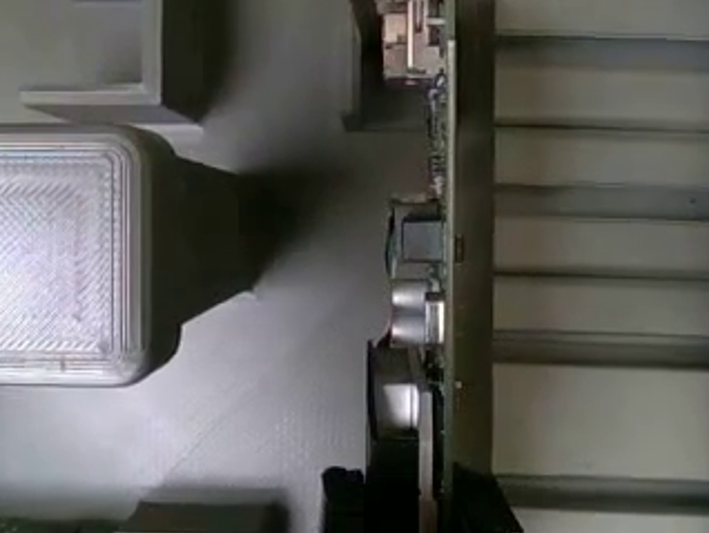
Quick check: how far is the grey ribbed block at (34, 257) from point (589, 529)? Use centimeters.
About 18.7 cm.
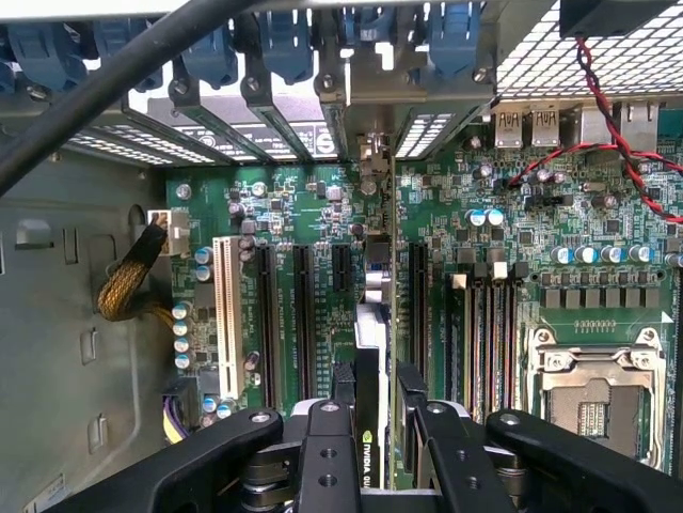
Quick check: how far is point (410, 113) from point (633, 89)? Use centimeters.
About 11.5 cm.
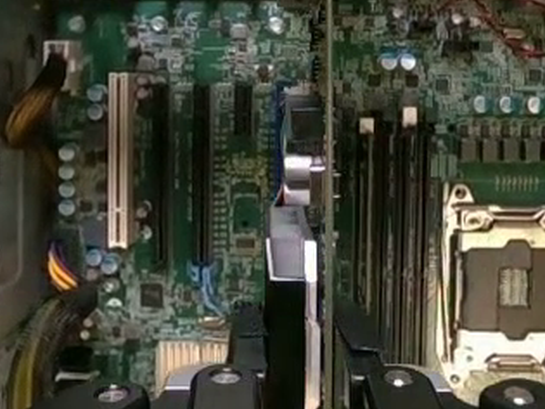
Quick check: how far is point (120, 267) from the gpu at (301, 278)? Use centimeters.
About 23.0 cm.
